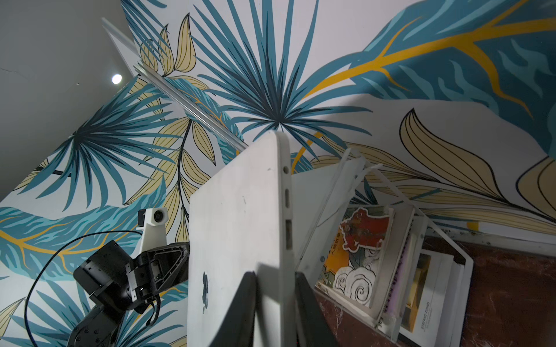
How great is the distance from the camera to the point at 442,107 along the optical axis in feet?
0.90

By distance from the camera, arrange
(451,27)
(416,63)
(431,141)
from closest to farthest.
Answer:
(451,27), (416,63), (431,141)

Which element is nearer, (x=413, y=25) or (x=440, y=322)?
(x=413, y=25)

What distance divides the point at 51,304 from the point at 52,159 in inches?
15.18

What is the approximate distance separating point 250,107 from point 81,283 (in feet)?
1.62

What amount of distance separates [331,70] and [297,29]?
0.08m

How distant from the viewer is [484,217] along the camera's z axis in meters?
0.39

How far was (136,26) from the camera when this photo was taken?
0.53m

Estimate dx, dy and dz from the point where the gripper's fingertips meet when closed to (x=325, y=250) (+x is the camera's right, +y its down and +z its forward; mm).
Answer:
(73, 54, 177)

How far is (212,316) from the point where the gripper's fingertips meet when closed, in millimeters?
105

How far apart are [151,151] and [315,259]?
2.166 feet

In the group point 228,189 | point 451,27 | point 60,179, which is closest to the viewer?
point 228,189

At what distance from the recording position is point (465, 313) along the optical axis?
37.1cm

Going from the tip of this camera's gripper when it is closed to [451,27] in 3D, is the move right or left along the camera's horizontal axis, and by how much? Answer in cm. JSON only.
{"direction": "right", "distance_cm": 19.0}

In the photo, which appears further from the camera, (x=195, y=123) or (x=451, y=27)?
(x=195, y=123)

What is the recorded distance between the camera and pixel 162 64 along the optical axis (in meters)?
0.63

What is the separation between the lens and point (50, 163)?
1.895 feet

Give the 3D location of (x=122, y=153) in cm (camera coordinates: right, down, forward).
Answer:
(-50.3, -5.2, 64.9)

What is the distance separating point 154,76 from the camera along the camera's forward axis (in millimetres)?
693

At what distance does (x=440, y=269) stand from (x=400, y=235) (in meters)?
0.16

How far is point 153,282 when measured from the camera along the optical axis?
1.049ft

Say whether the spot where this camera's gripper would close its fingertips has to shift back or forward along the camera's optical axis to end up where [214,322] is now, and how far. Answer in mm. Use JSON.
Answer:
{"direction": "forward", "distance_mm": 57}

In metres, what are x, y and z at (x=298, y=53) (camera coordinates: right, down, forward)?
(0.043, -0.187, 0.334)

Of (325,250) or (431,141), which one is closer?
(325,250)

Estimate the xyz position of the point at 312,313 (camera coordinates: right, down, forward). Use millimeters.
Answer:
(14, 46, 68)

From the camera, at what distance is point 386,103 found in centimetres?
31.7

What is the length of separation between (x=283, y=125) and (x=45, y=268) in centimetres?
76.9
